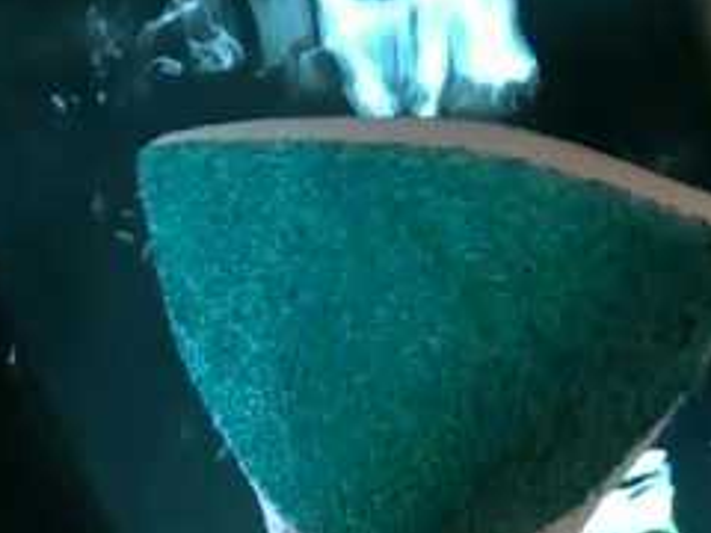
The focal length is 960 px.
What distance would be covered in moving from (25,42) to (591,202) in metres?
0.17

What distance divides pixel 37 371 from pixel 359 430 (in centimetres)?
18.0

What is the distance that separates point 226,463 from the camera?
24.2 cm

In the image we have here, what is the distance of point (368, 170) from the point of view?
85 millimetres

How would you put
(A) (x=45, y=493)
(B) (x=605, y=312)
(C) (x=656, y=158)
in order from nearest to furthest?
1. (B) (x=605, y=312)
2. (C) (x=656, y=158)
3. (A) (x=45, y=493)

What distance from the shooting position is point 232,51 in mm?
201

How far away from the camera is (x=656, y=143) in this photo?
18.2cm

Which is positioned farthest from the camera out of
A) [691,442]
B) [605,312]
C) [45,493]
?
[45,493]

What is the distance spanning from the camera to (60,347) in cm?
24.3

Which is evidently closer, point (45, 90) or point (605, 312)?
point (605, 312)

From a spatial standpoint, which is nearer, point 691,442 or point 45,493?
point 691,442

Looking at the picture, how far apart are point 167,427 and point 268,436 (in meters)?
0.16

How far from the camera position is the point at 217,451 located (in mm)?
241

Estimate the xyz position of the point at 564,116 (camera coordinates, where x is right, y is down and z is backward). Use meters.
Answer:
(0.041, -0.029, -0.186)

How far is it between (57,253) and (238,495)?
7.5 centimetres

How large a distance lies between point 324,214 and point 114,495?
0.19 meters

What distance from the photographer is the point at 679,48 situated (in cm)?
17.5

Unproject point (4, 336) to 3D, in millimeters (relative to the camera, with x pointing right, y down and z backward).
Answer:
(-88, 18, -244)

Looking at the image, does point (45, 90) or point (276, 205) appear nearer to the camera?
point (276, 205)

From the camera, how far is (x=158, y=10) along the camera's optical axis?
0.664 feet

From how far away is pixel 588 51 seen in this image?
18.0 cm

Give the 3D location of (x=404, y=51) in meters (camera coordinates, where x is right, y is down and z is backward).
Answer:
(0.010, -0.042, -0.191)
